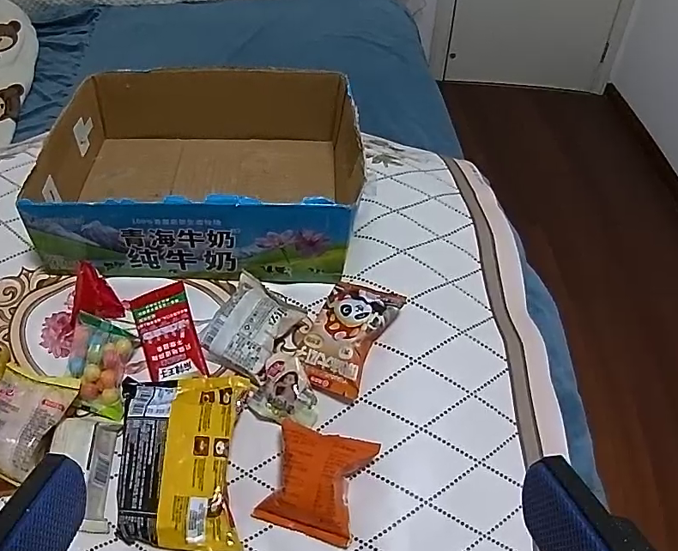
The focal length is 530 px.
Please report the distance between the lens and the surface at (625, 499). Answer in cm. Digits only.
114.0

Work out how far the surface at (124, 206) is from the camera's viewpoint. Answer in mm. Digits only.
454

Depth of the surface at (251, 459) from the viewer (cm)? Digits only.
43.8

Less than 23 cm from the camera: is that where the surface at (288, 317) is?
No.

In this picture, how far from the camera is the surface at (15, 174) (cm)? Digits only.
60.2

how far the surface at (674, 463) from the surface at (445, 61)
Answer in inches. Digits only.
70.1

